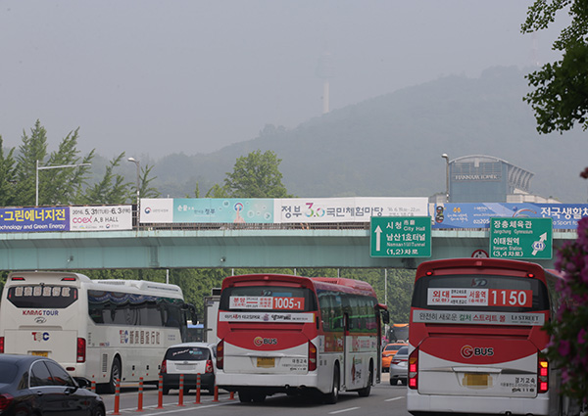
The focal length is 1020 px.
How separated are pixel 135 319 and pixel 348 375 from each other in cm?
823

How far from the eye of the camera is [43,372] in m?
13.4

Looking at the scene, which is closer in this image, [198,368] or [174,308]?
[198,368]

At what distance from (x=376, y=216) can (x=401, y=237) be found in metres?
1.74

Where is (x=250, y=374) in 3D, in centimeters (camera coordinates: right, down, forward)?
(-97, 370, 2277)

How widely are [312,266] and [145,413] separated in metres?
32.4

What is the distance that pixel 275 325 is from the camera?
22969 mm

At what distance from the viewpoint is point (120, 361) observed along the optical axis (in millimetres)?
30125

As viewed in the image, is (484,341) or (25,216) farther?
(25,216)

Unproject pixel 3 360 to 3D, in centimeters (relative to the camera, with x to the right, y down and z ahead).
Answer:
(-365, 192, 1288)

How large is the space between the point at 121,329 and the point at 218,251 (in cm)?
2358

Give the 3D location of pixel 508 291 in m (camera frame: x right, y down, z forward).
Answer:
(3.35, 1.30, 16.03)

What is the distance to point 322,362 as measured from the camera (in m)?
23.4

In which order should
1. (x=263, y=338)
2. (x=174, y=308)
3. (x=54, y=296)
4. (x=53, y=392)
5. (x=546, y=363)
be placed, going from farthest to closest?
(x=174, y=308), (x=54, y=296), (x=263, y=338), (x=546, y=363), (x=53, y=392)

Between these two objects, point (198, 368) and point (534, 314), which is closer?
point (534, 314)

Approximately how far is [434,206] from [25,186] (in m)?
35.0

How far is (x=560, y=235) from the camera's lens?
165 ft

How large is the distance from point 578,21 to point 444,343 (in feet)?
19.4

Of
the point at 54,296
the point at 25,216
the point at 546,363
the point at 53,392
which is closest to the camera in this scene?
the point at 53,392

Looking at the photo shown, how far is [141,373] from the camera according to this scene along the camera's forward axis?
3184 centimetres

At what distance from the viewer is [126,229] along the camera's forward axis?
54.2 meters

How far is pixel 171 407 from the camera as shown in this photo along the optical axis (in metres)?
22.5

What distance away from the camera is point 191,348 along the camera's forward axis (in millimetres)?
28984
